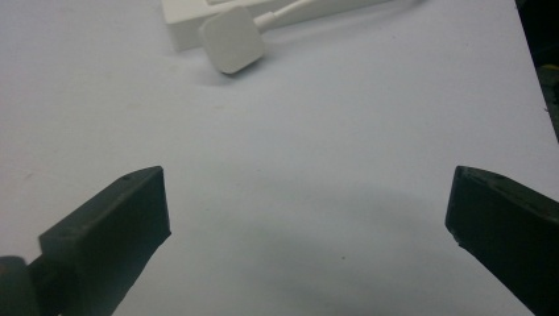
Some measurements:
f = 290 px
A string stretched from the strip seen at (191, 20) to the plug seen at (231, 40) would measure 0.047 meters.
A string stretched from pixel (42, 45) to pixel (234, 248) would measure 0.250 meters.
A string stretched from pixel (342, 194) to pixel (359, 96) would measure 0.074 meters.
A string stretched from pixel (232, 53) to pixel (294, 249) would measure 0.133 meters.
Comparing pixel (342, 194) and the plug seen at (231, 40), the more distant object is the plug seen at (231, 40).
